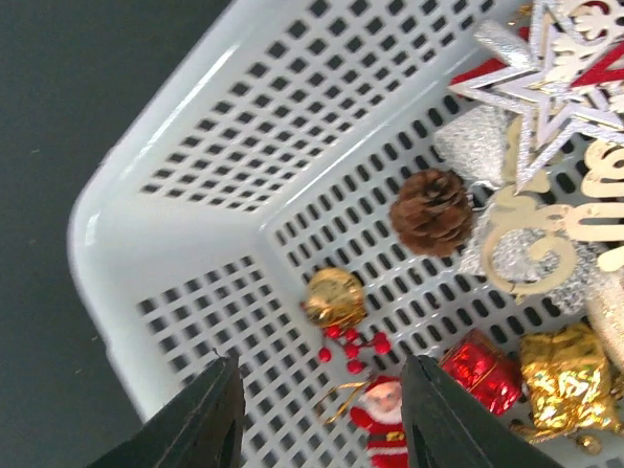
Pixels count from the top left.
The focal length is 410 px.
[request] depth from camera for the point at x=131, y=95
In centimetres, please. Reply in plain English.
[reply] Depth: 30 centimetres.
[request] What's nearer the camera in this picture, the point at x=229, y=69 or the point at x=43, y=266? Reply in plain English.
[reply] The point at x=229, y=69, it seems.
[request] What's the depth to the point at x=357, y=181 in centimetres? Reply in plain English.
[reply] About 23 centimetres from the camera.
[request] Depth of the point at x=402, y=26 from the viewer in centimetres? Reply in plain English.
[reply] It's roughly 17 centimetres from the lens.
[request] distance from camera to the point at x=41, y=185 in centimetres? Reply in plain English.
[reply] I'd say 35 centimetres.
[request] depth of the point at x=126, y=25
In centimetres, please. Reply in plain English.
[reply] Depth: 29 centimetres.
